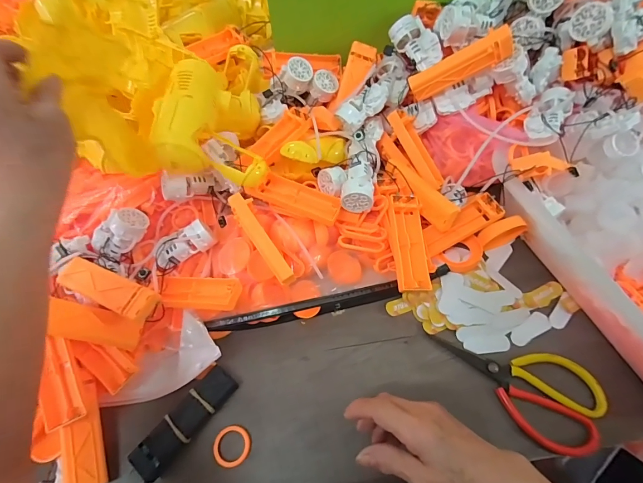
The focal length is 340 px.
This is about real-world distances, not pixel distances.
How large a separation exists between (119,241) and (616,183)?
22.10 inches

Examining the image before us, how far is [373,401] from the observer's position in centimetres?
28.9

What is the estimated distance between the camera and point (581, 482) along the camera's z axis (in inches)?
17.66

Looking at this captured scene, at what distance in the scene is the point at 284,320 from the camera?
1.297 feet

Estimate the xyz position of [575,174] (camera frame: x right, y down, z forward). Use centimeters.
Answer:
(28.8, -7.6, 38.7)

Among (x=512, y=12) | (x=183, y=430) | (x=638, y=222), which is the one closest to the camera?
(x=183, y=430)

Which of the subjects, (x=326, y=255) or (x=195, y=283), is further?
(x=326, y=255)

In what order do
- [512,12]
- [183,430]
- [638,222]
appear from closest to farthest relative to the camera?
[183,430] < [638,222] < [512,12]

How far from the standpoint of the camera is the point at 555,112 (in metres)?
0.394

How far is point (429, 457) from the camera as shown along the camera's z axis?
9.92 inches

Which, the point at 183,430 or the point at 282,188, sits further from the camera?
the point at 282,188

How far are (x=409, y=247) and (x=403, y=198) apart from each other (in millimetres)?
59

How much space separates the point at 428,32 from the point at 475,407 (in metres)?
0.442

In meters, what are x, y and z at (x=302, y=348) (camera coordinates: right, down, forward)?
(-0.022, 0.122, 0.390)

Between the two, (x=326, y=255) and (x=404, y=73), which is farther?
(x=404, y=73)

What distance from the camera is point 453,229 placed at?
411 mm

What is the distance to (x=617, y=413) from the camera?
1.185ft

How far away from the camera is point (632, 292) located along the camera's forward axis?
1.192 ft

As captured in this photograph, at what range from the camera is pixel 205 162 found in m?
0.362

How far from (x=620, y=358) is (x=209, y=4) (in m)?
0.672

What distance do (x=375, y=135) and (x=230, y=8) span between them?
0.293m

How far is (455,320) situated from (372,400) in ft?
0.502

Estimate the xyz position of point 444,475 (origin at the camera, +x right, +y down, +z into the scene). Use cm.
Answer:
(9.0, 17.0, 24.9)
